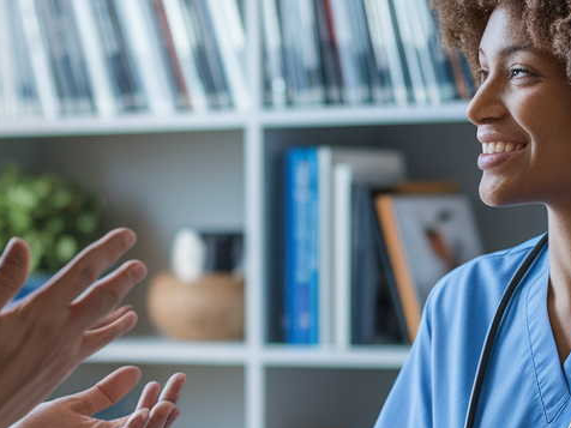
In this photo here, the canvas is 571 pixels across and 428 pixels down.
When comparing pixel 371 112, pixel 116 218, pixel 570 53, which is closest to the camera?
pixel 570 53

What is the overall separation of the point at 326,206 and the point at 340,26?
0.35 metres

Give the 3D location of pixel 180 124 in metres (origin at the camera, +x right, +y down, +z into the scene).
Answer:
(-0.21, -0.18, 2.76)

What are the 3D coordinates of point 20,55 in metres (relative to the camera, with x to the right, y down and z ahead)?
(-0.56, -0.34, 2.92)

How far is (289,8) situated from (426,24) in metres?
0.27

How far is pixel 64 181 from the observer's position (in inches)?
118

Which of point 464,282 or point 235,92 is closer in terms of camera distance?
point 464,282

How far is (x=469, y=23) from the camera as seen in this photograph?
1.84 m

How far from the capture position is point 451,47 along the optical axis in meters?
1.93

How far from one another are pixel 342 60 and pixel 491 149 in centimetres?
102

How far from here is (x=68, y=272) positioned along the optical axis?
1.05 m

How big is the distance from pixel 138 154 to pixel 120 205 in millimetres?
125

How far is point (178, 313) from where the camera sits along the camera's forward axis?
9.18ft

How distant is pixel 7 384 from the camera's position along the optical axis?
1043 mm

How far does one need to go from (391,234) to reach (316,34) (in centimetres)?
42

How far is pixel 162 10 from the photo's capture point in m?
2.84

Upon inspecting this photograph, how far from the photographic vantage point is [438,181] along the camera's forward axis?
2.82m

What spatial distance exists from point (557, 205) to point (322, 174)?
3.45ft

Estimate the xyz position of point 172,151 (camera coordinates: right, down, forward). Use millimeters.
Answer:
(-256, -141, 3126)

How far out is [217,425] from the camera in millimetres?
3056

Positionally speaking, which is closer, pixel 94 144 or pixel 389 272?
pixel 389 272

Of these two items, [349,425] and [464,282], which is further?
[349,425]

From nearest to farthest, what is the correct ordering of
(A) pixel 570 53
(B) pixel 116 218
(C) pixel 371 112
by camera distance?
(A) pixel 570 53, (C) pixel 371 112, (B) pixel 116 218
